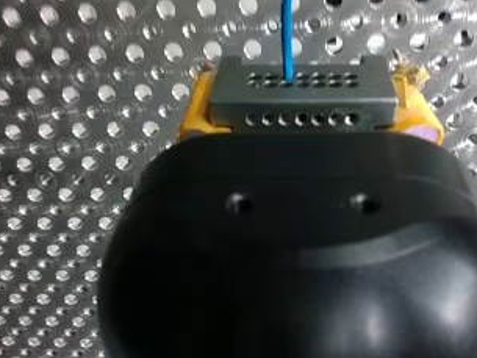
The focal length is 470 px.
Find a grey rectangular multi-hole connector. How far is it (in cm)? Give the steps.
Pixel: (338, 97)
Edge pixels: (211, 94), (396, 94)
Apparent span = 396 − 211 = 185 px
Actual span ≈ 4.7 cm
Depth = focal length × actual span / apparent span = 470 × 4.7 / 185 = 11.9 cm
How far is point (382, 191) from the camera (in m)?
0.079
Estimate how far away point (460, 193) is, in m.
0.082
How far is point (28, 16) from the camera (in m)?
0.236
